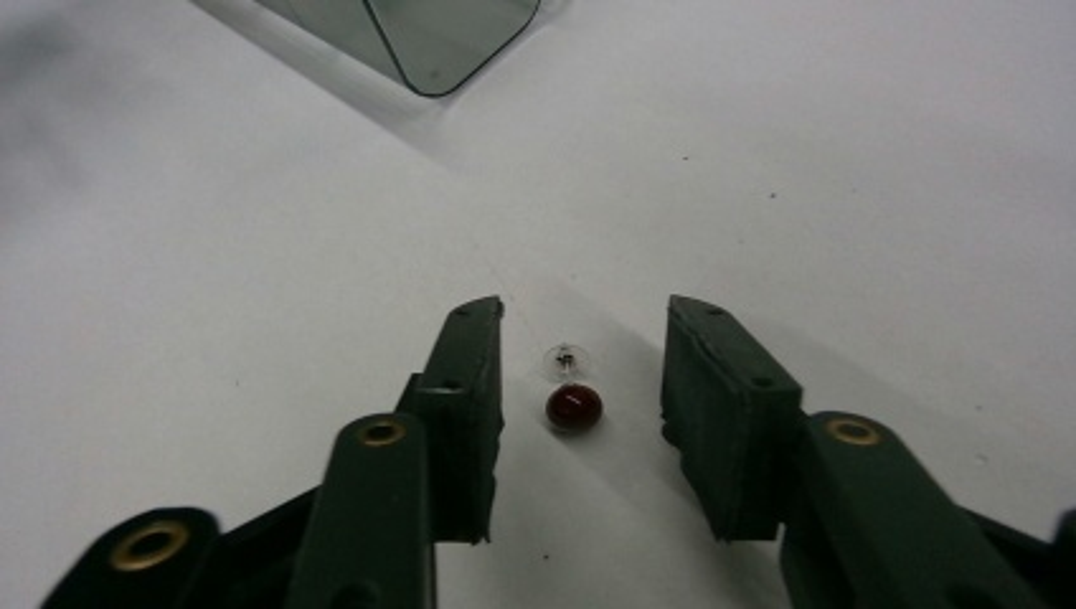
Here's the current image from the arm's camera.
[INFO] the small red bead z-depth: 4 inches
